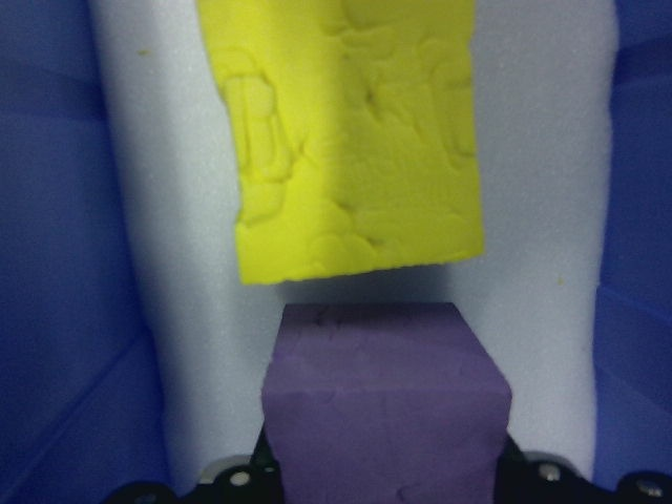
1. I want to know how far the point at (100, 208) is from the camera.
5.9 in
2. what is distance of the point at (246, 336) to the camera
7.0 in
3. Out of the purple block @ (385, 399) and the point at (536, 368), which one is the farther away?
the point at (536, 368)
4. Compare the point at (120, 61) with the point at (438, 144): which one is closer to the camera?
the point at (438, 144)
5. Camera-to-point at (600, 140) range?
6.7 in
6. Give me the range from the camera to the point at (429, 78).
4.4 in
